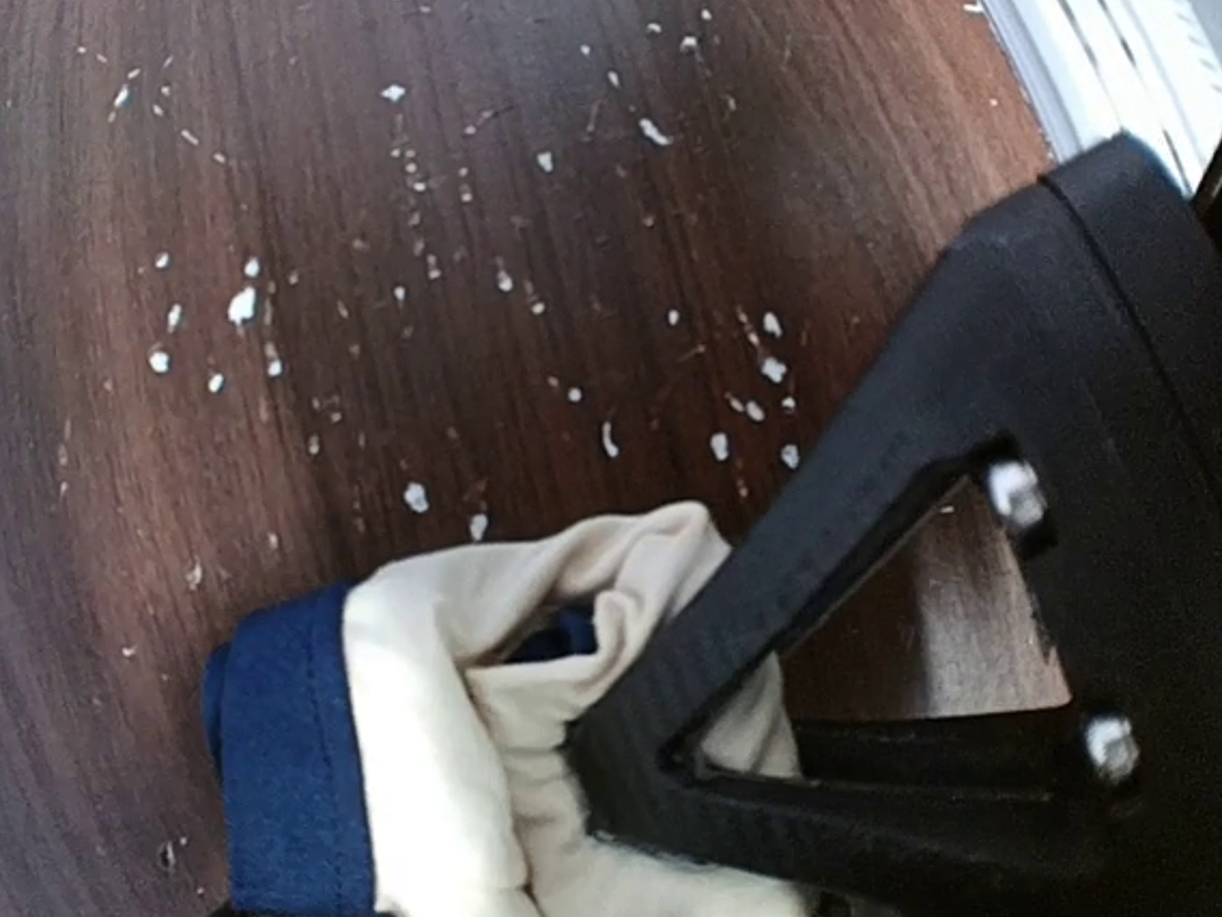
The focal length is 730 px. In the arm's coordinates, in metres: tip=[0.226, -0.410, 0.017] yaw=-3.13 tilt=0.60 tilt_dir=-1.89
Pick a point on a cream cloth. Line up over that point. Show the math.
Cream cloth: pixel (482, 849)
Going straight down, the gripper lands at: (603, 843)
Error right in the image ≈ -0.018 m
Error up in the image ≈ 0.006 m
Image right, in the arm's axes = (cos(yaw), sin(yaw)) = (cos(-3.13), sin(-3.13)) = (-1.000, -0.012)
Image up, in the arm's axes = (-sin(yaw), cos(yaw)) = (0.012, -1.000)
Move = error right · image right + error up · image up = -0.018 · (-1.000, -0.012) + 0.006 · (0.012, -1.000) = (0.018, -0.006) m
New position = tip + move = (0.226, -0.410) + (0.018, -0.006) = (0.244, -0.416) m
Length of the move = √(0.018² + (-0.006)²) = 0.019 m
Lined up to begin with (within 0.02 m)? 0.019 < 0.02, so yes
